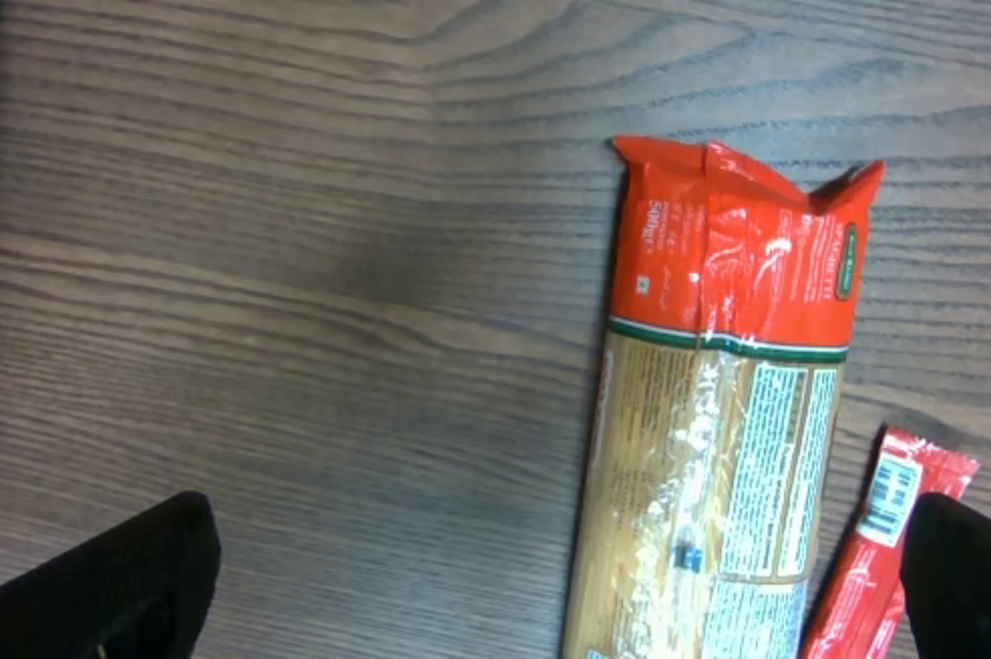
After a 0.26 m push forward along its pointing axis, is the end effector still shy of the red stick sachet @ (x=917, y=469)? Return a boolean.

false

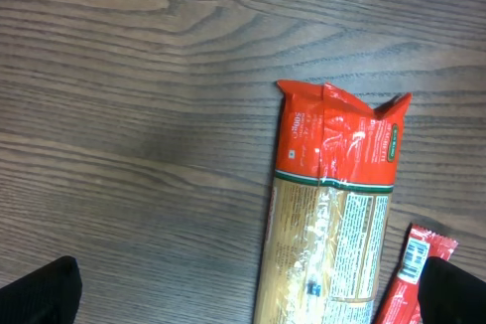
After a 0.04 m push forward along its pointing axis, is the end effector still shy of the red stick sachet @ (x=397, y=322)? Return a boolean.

true

